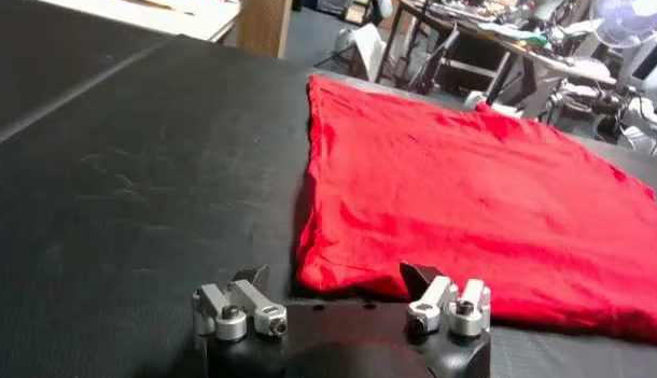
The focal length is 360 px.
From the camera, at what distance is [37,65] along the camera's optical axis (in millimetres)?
374

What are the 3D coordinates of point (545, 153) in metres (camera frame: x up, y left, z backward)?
(0.055, -0.334, -0.546)

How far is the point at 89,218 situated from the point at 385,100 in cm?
44.2

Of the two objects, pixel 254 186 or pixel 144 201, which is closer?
pixel 144 201

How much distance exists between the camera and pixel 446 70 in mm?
3839

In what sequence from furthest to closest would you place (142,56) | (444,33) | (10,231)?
(444,33) > (142,56) > (10,231)

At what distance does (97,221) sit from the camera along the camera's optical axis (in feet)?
0.730

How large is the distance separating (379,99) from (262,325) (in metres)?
0.462

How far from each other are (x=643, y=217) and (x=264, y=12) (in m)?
0.970

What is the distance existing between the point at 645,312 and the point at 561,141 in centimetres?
40.7

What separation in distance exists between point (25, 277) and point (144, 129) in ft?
0.576

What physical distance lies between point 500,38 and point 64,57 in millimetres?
1884

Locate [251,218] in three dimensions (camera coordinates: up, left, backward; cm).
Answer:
(-2.2, 5.8, -26.4)

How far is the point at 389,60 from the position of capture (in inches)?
131.63

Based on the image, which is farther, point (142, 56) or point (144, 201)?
point (142, 56)

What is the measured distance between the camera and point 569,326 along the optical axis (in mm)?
259

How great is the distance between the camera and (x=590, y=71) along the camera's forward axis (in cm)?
146.5

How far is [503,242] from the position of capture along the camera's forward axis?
30.6 cm

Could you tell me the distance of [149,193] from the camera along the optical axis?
25.7 centimetres

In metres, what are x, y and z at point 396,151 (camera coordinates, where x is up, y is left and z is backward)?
(0.044, -0.080, -0.418)

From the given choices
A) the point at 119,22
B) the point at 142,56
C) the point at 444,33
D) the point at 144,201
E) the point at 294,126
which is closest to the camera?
the point at 144,201

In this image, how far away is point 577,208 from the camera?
42.8 cm

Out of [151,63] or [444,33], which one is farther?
[444,33]
